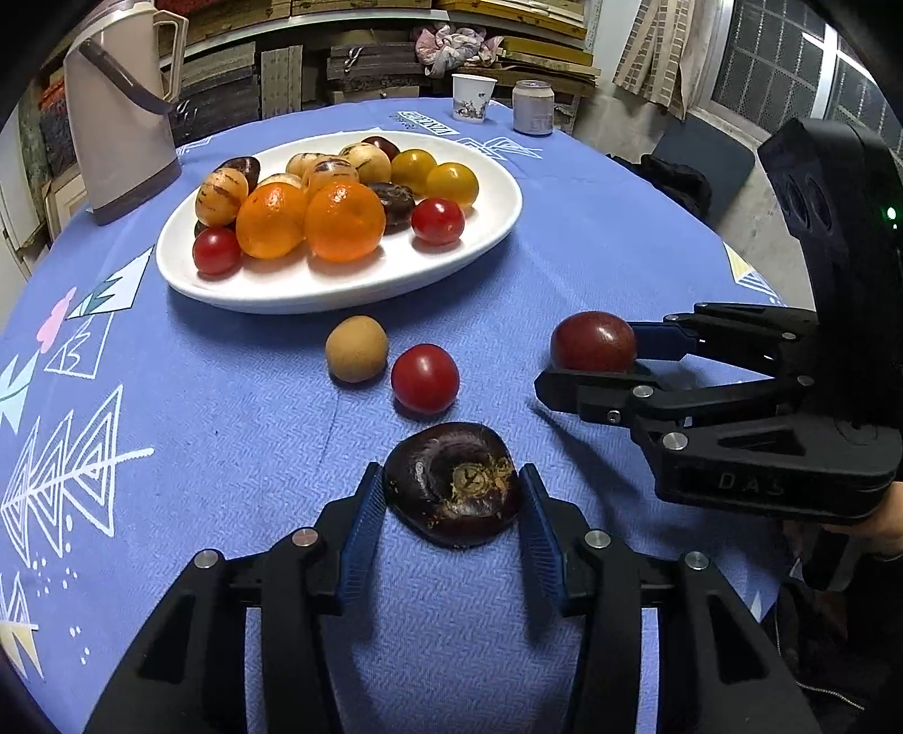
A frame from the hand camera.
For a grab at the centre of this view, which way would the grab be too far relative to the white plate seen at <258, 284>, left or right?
Right
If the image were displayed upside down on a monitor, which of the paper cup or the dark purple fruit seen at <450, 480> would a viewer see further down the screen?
The paper cup
